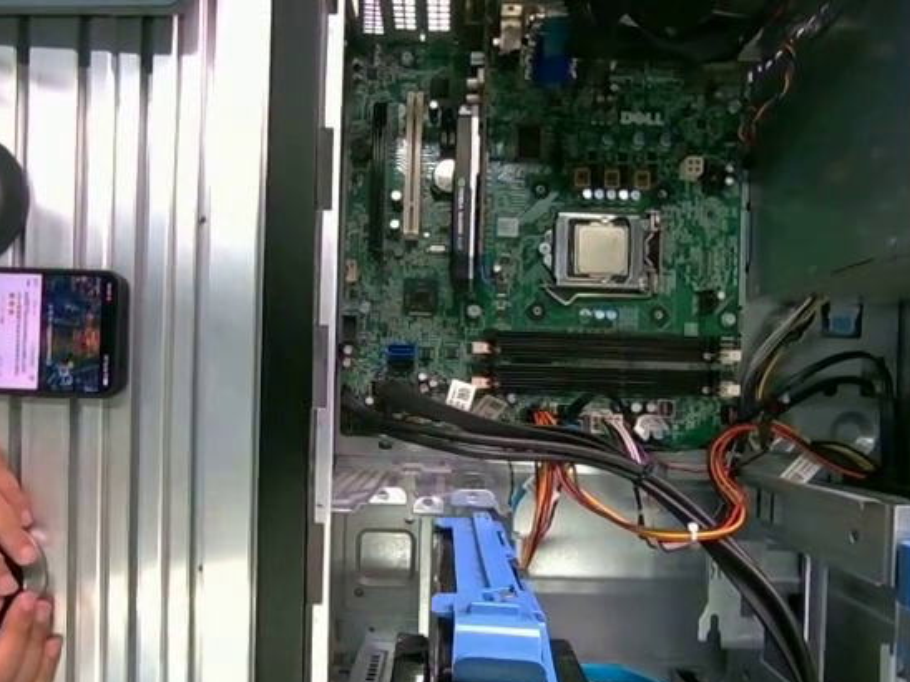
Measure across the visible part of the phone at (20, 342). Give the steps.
Real size ≈ 7.8 cm
Edges: (19, 394), (22, 270)
Size in the image = √((22 - 19)² + (394 - 270)²) = 124 px
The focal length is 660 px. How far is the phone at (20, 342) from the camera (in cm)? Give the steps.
Distance from the camera = focal length × real size / size in the image = 660 × 7.8 / 124 = 41.5 cm
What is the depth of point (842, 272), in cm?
31.5
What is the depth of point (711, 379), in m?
0.393
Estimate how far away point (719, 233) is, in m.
0.402
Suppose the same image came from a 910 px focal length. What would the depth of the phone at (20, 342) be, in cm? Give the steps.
Distance from the camera = focal length × real size / size in the image = 910 × 7.8 / 124 = 57.2 cm
